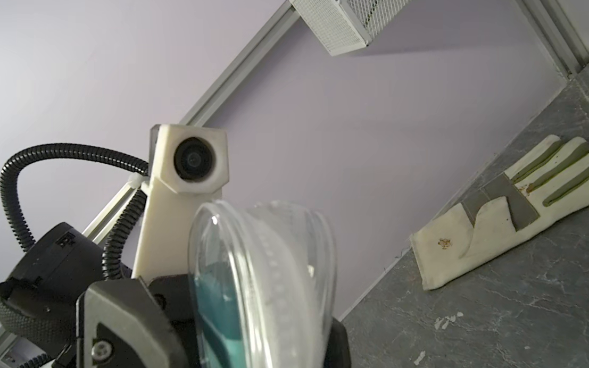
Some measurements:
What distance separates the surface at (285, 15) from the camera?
Approximately 21.9 inches.

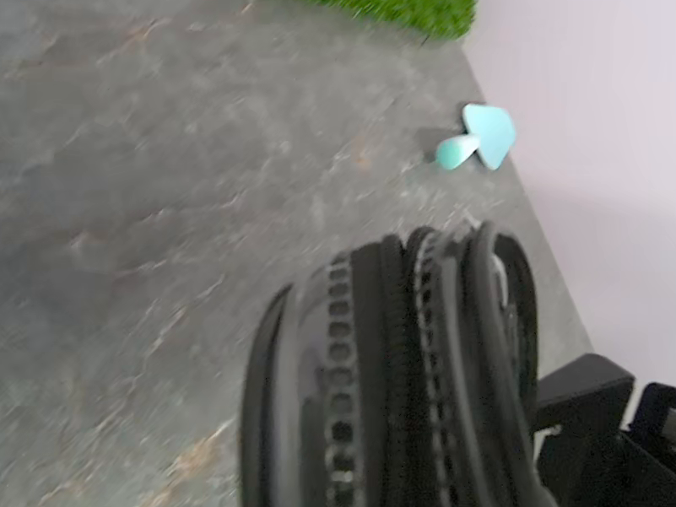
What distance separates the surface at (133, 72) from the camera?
Approximately 12.3 inches.

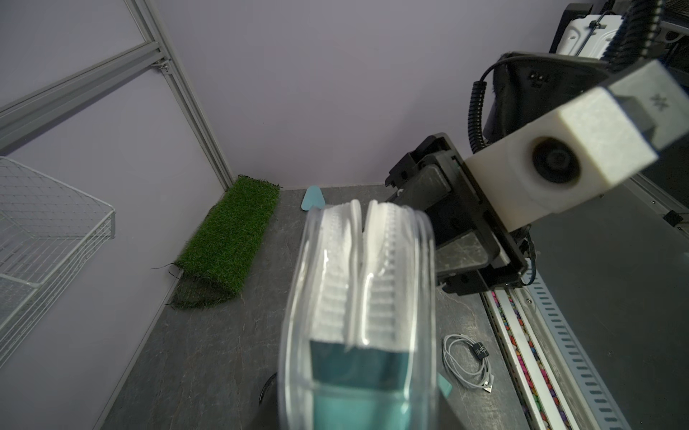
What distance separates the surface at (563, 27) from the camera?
Approximately 12.4 inches.

